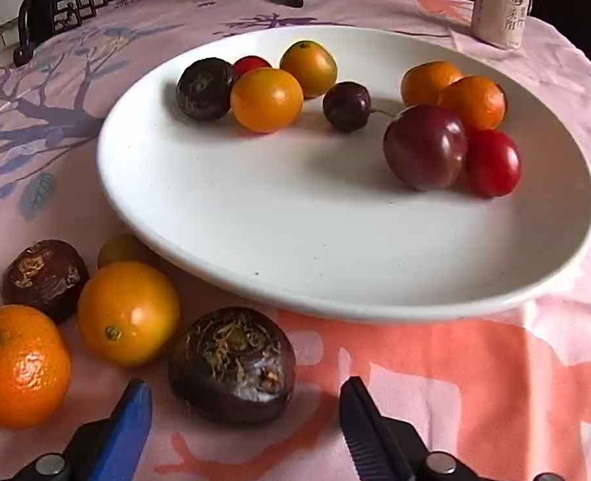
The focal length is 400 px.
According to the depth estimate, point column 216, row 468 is 4.2 in from the camera.
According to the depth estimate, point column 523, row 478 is 3.9 in from the camera.
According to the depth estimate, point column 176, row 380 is 4.2 in from the camera.
